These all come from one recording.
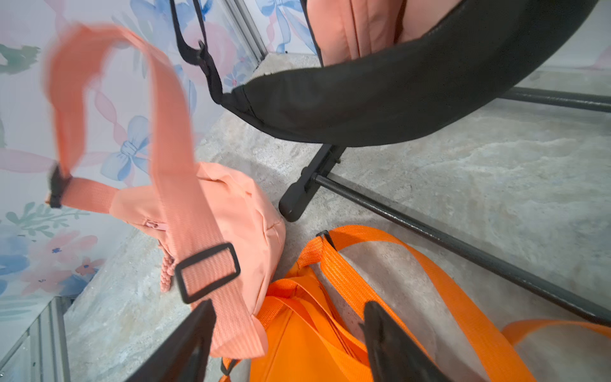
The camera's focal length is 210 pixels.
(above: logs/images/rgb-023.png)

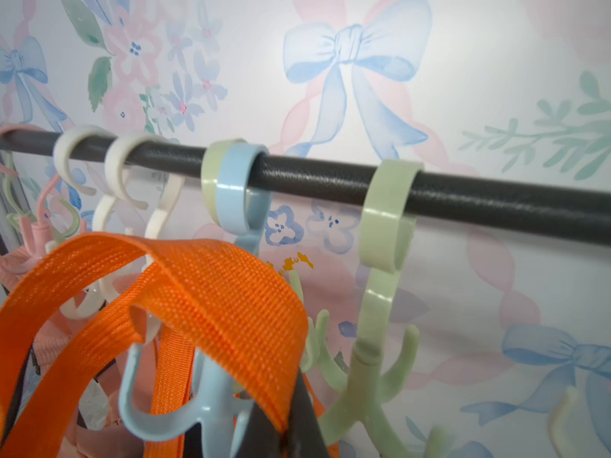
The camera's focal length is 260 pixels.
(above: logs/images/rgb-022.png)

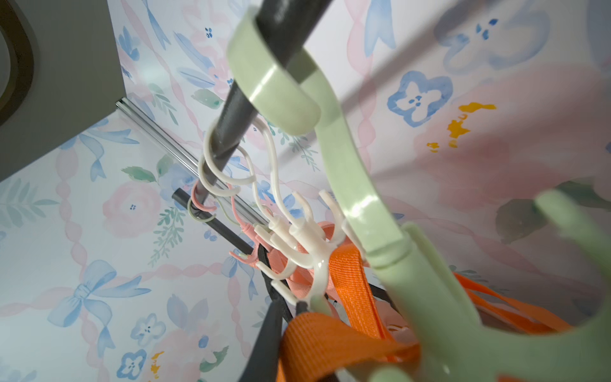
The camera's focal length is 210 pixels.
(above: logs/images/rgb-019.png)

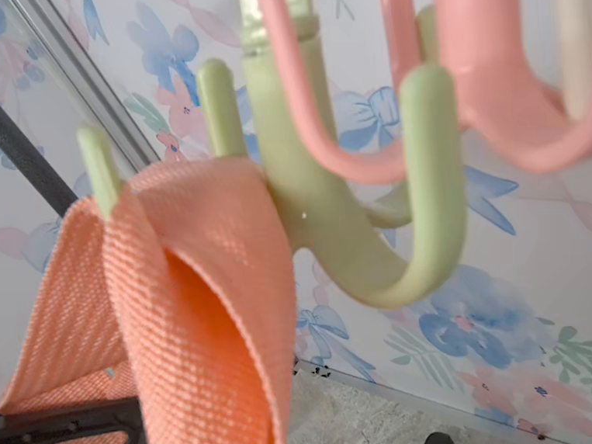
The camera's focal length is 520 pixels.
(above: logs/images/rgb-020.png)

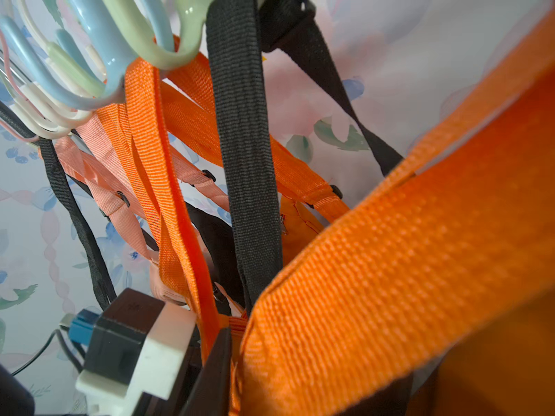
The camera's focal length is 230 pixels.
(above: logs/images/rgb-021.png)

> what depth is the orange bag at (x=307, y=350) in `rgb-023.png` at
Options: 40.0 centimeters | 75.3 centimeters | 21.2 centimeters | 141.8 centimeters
21.2 centimeters
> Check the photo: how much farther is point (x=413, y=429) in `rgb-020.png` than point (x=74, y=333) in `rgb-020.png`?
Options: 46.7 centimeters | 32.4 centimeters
46.7 centimeters
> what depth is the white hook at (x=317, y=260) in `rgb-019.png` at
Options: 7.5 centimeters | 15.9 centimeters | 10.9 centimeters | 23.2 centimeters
15.9 centimeters
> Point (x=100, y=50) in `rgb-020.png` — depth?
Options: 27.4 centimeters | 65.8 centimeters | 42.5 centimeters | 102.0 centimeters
65.8 centimeters
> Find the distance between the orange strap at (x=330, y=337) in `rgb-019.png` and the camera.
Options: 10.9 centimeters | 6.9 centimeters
6.9 centimeters
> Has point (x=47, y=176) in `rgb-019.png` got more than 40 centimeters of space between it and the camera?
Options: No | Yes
Yes
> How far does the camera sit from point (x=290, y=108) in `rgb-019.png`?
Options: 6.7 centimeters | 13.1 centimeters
6.7 centimeters
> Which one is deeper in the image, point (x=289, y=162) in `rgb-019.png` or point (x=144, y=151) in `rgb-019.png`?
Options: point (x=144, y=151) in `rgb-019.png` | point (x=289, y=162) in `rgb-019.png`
point (x=144, y=151) in `rgb-019.png`
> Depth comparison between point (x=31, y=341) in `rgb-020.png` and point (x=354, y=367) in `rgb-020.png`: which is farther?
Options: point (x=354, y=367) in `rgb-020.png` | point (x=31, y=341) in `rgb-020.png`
point (x=354, y=367) in `rgb-020.png`
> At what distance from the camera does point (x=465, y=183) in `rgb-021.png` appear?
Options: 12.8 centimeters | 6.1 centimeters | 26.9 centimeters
6.1 centimeters
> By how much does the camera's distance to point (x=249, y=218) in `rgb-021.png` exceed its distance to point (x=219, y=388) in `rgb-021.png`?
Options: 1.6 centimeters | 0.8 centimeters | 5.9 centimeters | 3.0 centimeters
5.9 centimeters
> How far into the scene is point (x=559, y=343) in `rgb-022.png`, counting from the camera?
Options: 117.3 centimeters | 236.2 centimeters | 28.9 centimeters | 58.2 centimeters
28.9 centimeters
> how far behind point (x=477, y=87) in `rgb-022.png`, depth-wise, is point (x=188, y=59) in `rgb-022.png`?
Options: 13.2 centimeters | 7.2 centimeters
7.2 centimeters
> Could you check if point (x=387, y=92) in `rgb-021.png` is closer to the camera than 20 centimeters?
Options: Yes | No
No
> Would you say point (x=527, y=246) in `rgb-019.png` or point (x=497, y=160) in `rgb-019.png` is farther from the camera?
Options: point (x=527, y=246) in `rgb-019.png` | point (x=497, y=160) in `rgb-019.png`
point (x=527, y=246) in `rgb-019.png`
